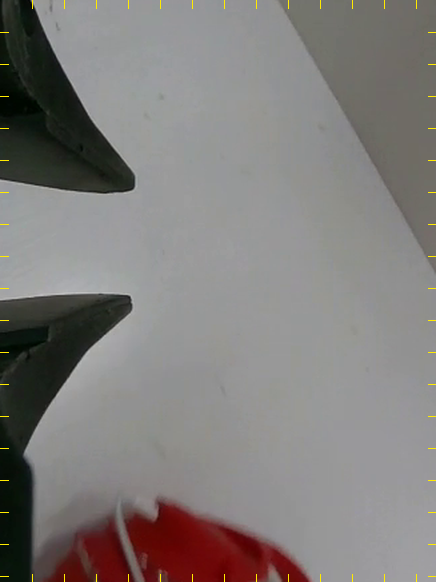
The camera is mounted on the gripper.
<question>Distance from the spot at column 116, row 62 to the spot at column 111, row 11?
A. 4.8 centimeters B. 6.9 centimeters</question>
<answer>A</answer>
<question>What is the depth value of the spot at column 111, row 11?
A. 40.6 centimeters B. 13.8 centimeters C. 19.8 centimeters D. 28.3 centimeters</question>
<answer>A</answer>
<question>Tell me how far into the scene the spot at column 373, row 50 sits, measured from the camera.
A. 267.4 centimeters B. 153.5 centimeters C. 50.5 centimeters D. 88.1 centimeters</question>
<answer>C</answer>
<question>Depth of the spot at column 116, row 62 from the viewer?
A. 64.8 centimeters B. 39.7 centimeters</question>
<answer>B</answer>
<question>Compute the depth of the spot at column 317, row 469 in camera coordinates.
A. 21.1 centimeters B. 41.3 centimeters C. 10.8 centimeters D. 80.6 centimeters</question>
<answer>B</answer>
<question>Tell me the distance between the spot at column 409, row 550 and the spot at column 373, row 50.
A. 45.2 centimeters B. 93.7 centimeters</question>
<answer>A</answer>
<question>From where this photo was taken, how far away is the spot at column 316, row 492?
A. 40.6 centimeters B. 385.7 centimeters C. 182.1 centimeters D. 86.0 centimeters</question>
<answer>A</answer>
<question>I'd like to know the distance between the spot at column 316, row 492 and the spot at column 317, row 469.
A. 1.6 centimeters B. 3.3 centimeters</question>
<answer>A</answer>
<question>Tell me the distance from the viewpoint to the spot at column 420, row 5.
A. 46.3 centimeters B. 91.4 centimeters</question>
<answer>A</answer>
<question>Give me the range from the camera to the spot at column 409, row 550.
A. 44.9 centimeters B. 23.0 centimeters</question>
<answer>A</answer>
